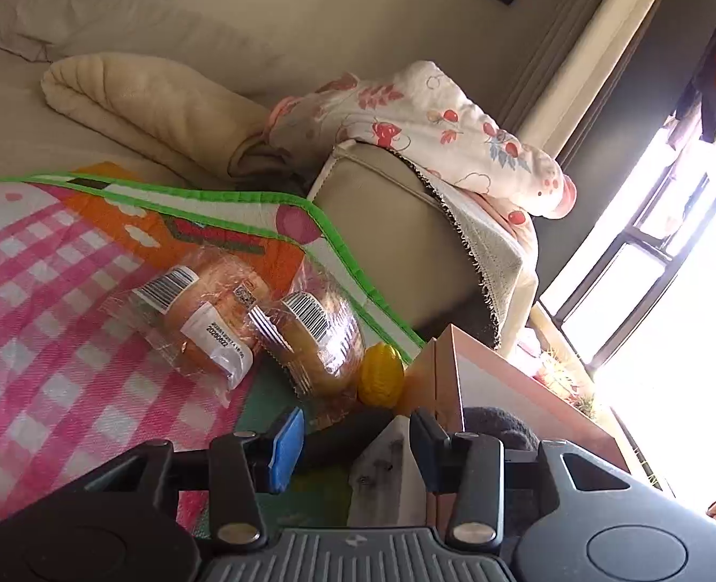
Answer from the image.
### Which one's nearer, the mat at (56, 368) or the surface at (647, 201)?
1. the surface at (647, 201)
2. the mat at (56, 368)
2.

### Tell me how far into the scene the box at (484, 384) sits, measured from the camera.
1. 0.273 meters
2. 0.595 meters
1.

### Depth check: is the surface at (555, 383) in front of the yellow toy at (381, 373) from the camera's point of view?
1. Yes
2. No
2.

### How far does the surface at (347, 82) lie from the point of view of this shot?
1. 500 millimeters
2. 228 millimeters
1.

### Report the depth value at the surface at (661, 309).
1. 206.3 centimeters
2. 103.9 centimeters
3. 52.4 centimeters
1.

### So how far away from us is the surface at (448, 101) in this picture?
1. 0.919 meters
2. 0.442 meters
2.

